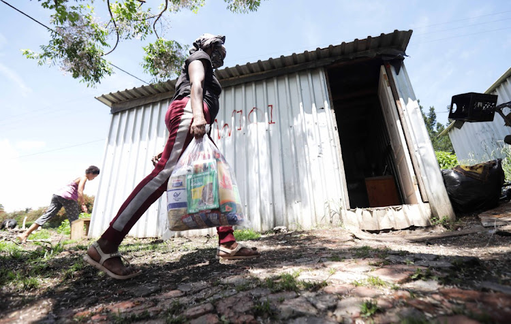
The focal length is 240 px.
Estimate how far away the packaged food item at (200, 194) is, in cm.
158.3
